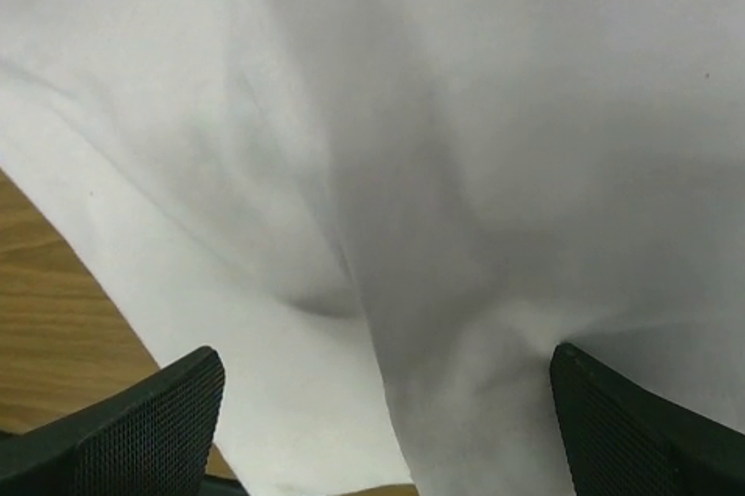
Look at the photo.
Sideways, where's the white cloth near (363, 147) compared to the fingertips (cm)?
Left by 0.4 centimeters.
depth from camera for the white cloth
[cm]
Approx. 13.8 centimeters.
